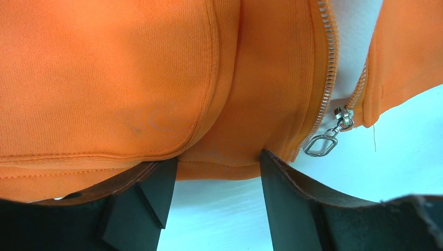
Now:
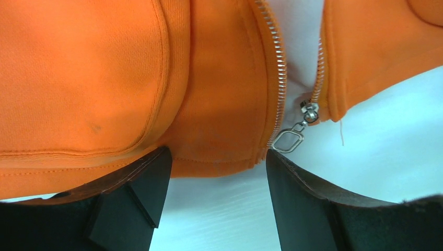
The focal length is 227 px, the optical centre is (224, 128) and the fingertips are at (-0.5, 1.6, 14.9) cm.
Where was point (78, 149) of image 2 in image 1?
[118, 152]
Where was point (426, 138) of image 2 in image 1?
out of view
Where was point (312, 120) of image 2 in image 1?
[346, 126]
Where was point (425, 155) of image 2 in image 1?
out of view
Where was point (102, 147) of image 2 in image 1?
[143, 151]
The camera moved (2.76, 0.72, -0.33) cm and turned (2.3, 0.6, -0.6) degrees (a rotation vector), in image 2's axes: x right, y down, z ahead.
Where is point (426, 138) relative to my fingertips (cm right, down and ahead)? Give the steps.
Same point in image 1: out of view, so can't triangulate
Depth ≈ 17.3 cm
Right of the camera = (x − centre x) × depth ÷ focal length = (426 − 224) × 17.3 ÷ 227 = 15.4 cm
Down from the camera = (y − centre y) × depth ÷ focal length = (138 − 128) × 17.3 ÷ 227 = 0.8 cm
From the fingertips = (right, down, depth) − fingertips = (15.4, 0.8, 17.3) − (-0.5, 1.6, 14.9) = (15.9, -0.8, 2.4) cm
If I closed now, would that point be between the fingertips? no
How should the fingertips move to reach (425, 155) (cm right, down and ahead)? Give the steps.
Same point in image 1: out of view, so can't triangulate
Depth ≈ 17.8 cm
Right of the camera ≈ 16.0 cm
Down from the camera ≈ 2.2 cm
From the fingertips = (right, down, depth) − fingertips = (16.0, 2.2, 17.8) − (-0.5, 1.6, 14.9) = (16.5, 0.6, 2.9) cm
If I closed now, would that point be between the fingertips? no
